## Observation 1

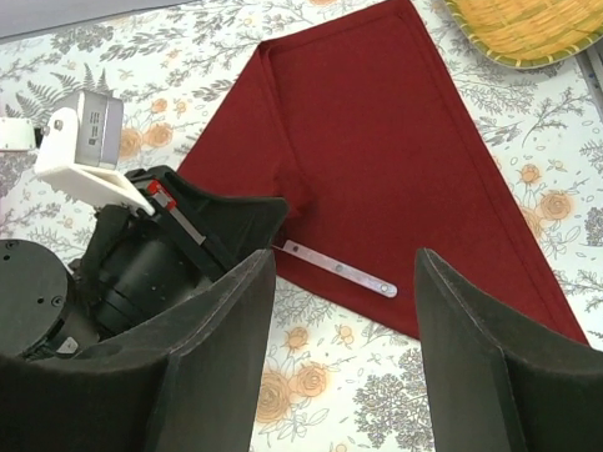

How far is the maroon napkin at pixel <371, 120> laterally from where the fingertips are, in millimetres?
right: 25 millimetres
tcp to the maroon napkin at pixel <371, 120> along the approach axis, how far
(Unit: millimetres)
roughly 315 millimetres
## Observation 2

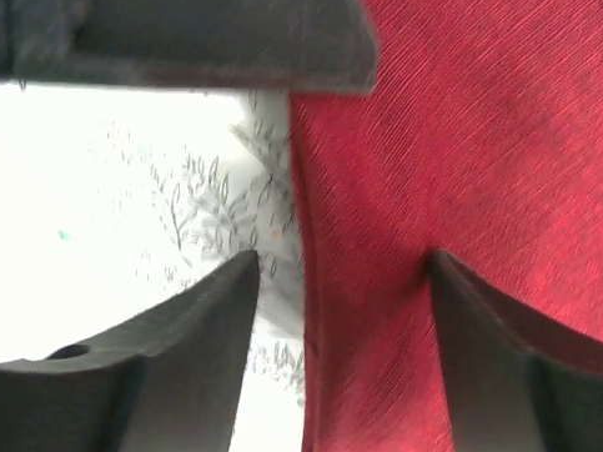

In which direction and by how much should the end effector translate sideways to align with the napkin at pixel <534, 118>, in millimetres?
right: 54 millimetres
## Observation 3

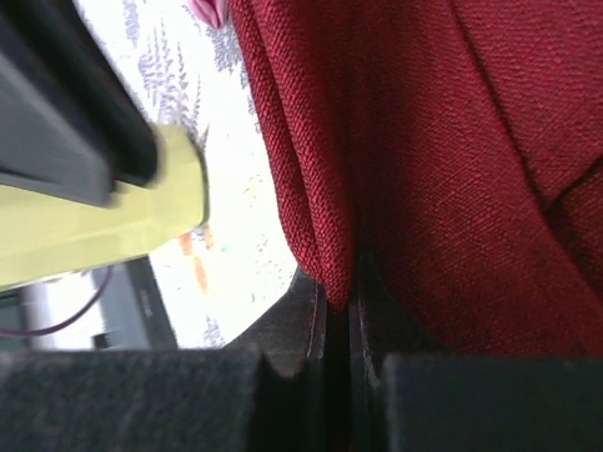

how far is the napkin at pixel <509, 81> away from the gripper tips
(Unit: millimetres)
roughly 75 millimetres
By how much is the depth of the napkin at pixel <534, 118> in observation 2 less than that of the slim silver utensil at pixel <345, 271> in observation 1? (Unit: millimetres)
324 millimetres
